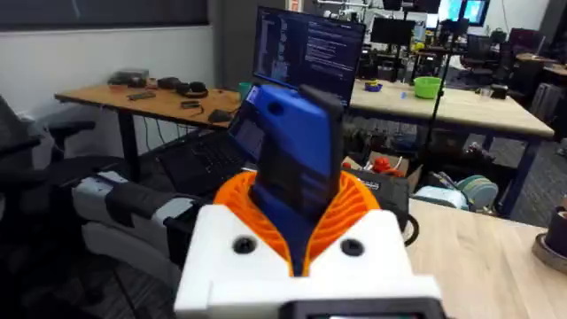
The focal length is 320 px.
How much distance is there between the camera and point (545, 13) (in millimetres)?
5581

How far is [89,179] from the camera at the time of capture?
47.2 centimetres

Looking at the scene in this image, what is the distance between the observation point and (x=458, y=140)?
243.8cm

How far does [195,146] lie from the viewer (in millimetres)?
1116

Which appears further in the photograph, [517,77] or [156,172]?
[517,77]

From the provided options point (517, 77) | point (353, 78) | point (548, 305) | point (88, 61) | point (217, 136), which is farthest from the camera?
point (517, 77)

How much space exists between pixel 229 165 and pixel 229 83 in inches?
101.01

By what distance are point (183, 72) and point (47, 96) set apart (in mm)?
1263

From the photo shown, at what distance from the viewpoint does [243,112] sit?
1121mm

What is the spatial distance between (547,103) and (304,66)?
4.234 metres

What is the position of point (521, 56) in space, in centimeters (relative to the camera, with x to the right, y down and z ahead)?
(371.1, -156.7, 512.9)

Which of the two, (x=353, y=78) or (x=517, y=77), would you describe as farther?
(x=517, y=77)

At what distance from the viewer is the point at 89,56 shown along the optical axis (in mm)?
2219

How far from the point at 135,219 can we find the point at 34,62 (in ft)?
6.834

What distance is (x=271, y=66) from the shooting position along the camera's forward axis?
1710 mm

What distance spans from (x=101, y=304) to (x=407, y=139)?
2.566 meters

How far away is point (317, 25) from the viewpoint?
4.813 ft

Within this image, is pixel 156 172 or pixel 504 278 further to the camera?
pixel 156 172

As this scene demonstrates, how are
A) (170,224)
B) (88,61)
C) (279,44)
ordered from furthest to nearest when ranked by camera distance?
(88,61), (279,44), (170,224)

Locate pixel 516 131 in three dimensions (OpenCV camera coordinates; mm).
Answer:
(1326, -135, 1876)

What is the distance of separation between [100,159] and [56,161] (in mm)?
287

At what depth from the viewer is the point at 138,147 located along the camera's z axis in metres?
2.847

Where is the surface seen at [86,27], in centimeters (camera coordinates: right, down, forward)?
(-135.7, -85.8, 218.2)
